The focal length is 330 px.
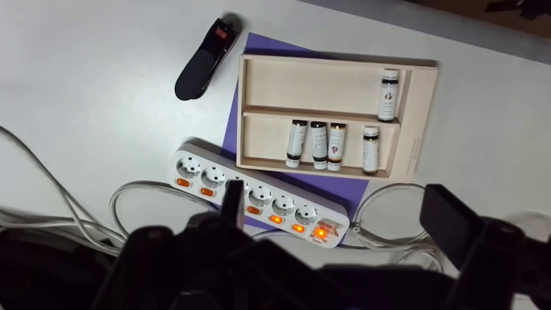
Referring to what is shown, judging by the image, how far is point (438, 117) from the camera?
53.4 cm

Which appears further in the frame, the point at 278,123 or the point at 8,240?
the point at 8,240

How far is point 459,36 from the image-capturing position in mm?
488

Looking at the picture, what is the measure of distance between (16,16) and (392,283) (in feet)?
2.063

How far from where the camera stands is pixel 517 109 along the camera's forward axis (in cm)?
52.6

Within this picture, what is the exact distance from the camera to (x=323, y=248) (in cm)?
63.0

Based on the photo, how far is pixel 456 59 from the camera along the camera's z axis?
1.638 feet

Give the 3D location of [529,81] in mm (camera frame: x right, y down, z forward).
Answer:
(386, -112, 510)

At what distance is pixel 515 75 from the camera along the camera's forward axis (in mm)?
507

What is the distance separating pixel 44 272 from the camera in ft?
1.985

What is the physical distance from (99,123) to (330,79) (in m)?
0.385

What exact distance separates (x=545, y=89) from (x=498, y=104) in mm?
68

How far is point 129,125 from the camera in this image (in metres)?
0.552

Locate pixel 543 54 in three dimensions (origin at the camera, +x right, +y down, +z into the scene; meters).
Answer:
(0.396, -0.149, 0.495)

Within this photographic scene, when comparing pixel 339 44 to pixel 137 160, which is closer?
pixel 339 44

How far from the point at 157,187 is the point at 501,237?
556 millimetres

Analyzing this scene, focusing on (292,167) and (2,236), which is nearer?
(292,167)

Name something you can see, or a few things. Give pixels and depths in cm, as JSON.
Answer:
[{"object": "divider", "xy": [321, 113], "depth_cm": 52.9}, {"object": "lone bottle", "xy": [388, 97], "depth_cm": 49.6}, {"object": "power strip", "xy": [258, 197], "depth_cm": 56.5}]
